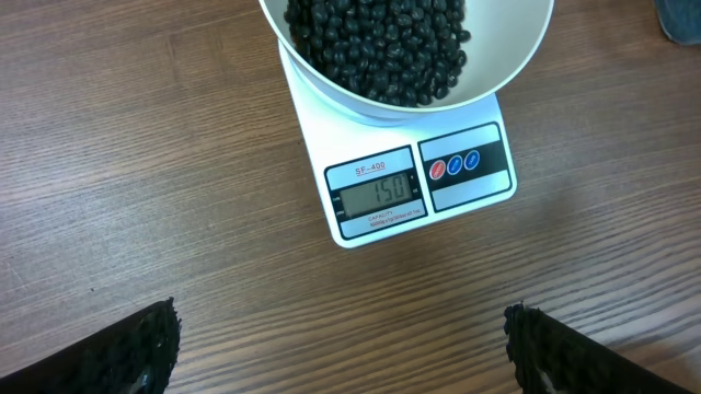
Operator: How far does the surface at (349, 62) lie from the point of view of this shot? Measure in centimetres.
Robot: Somewhere near 22.6 centimetres.
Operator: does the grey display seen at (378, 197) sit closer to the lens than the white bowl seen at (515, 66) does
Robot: Nope.
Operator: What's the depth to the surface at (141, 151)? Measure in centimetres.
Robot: Approximately 26.2 centimetres.
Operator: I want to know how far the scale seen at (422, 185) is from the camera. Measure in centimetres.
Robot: The depth is 26.8 centimetres.
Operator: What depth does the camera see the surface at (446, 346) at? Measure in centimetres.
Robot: Its depth is about 28.2 centimetres.
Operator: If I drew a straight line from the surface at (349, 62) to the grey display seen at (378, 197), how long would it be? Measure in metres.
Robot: Approximately 0.095 metres.
